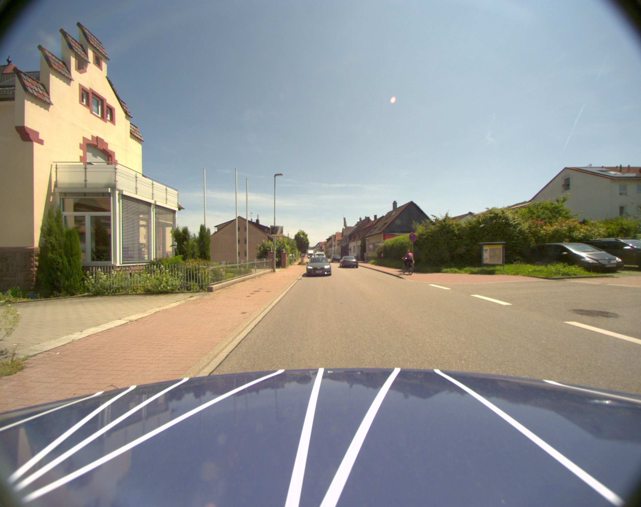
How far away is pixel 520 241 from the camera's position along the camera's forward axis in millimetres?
15076

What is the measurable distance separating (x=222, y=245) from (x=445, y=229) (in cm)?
4654

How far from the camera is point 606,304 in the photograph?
6.34m

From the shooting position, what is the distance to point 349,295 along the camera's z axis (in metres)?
8.85

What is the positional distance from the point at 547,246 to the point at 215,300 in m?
20.5

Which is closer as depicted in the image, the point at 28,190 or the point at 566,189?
the point at 28,190

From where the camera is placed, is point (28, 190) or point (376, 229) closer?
point (28, 190)

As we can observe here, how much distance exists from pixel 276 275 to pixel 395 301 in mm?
11347

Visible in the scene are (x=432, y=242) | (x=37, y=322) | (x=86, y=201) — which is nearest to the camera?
(x=37, y=322)

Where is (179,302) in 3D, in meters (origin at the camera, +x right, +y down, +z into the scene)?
(-4.80, 1.58, 7.59)

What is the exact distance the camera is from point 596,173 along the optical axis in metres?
31.1

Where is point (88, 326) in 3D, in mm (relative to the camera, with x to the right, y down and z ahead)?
(-5413, 1636, 5228)

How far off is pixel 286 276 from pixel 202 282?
7739 mm

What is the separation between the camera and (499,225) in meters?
14.6

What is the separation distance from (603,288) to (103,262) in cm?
2038

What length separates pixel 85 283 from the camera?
9274 millimetres

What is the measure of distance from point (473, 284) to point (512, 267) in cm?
501

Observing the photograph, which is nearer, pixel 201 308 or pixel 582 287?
pixel 201 308

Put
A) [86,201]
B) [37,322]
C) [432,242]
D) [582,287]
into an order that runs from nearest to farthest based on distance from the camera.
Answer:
[37,322] → [582,287] → [86,201] → [432,242]

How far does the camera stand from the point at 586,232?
49.4ft

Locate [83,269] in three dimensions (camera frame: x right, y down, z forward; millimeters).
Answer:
(-10378, 598, 9804)

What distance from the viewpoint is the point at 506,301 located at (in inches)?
284

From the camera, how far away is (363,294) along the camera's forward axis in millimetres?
9039
